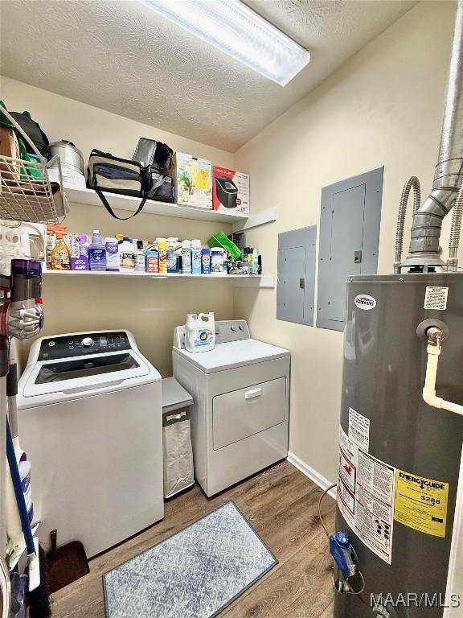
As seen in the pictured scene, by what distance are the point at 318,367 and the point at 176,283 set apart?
1.36 metres

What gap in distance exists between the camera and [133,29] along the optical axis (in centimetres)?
122

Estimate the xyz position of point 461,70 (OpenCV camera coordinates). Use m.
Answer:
(0.78, -0.80, 0.83)

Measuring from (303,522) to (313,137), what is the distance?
2.44 metres

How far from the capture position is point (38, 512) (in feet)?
3.81

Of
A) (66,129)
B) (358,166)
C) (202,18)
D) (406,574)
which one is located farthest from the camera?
(66,129)

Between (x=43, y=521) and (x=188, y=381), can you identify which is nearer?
(x=43, y=521)

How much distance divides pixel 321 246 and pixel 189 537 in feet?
6.25

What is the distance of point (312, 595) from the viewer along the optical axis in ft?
3.71

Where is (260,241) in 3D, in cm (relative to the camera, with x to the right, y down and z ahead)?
(25, -59, 218)

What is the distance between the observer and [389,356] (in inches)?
29.1

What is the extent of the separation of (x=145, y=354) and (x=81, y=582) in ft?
4.29

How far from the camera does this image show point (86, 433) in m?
1.21

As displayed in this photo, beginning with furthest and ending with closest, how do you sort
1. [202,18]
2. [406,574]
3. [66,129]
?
[66,129] > [202,18] > [406,574]

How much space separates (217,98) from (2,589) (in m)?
2.32

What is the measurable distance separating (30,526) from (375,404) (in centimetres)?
118

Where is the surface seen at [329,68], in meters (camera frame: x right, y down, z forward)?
(0.59, -1.43, 1.47)

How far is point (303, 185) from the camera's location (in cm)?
174

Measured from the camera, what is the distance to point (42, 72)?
1.47 meters

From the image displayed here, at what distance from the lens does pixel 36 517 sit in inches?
45.6

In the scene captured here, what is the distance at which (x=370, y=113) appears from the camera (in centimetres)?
134

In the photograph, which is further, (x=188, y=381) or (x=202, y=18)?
(x=188, y=381)
